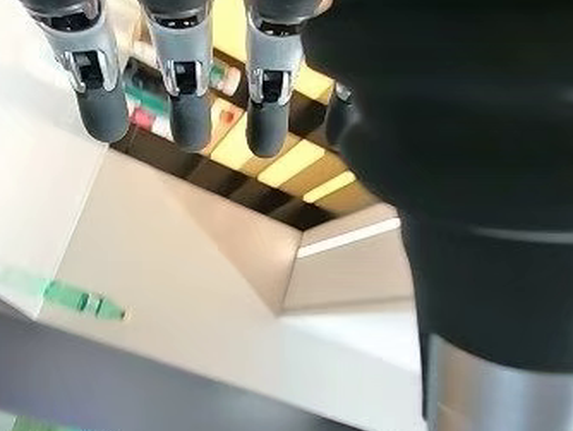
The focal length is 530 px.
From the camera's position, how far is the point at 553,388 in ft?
0.26

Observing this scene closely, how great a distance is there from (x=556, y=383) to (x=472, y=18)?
0.05 meters

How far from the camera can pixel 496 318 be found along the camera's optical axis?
0.08 m

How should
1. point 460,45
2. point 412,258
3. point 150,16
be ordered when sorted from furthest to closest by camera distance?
point 150,16 → point 412,258 → point 460,45

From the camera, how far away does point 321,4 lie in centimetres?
11.9

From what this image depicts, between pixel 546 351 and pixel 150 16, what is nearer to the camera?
pixel 546 351

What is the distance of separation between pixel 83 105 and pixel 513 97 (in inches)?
5.52

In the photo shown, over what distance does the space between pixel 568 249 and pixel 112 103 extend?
0.455 feet

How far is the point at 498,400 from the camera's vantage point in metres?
0.08

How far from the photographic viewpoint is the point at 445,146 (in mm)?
65

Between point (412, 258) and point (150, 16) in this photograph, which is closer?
point (412, 258)

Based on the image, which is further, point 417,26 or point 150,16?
point 150,16

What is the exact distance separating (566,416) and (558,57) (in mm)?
56

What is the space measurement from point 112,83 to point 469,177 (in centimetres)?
12.5

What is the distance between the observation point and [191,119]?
18.4cm

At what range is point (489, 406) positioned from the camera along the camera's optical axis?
8.6 centimetres

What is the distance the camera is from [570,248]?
0.07 m

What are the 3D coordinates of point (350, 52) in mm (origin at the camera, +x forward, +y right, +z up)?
(67, 7, 19)

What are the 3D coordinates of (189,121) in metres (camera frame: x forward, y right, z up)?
(0.185, -0.034, 0.032)

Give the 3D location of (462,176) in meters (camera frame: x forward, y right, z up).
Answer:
(0.065, 0.020, 0.004)

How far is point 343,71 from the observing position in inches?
2.73

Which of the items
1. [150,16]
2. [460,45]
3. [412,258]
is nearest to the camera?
[460,45]

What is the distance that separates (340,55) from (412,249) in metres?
0.03
